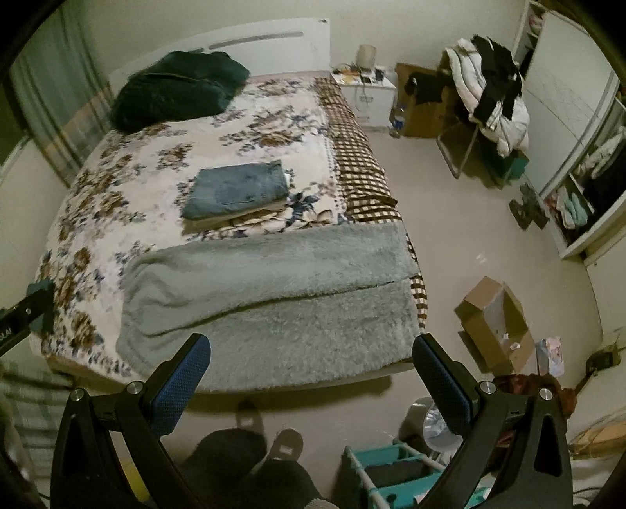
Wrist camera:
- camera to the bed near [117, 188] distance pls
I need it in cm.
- Roughly 80.9 cm.
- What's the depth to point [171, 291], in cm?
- Around 60.4 cm.
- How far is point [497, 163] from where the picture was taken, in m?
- Roughly 1.503 m from the viewpoint.
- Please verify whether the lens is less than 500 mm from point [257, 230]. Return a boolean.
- false
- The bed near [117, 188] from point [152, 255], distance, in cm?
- It comes to 52.0 cm.
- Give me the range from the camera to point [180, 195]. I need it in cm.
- It's roughly 77.8 cm from the lens.
